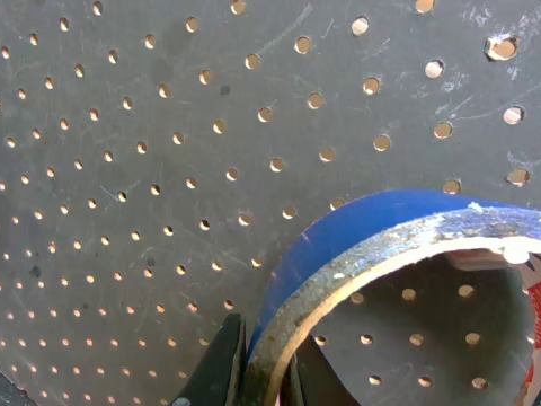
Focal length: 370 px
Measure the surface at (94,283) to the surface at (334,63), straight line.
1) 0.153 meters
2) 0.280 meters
1
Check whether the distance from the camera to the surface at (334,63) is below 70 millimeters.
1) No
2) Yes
1
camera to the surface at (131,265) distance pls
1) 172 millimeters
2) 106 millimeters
1
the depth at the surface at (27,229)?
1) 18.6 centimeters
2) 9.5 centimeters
1
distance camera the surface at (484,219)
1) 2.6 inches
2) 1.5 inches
1
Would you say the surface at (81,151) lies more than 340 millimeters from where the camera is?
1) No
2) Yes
1
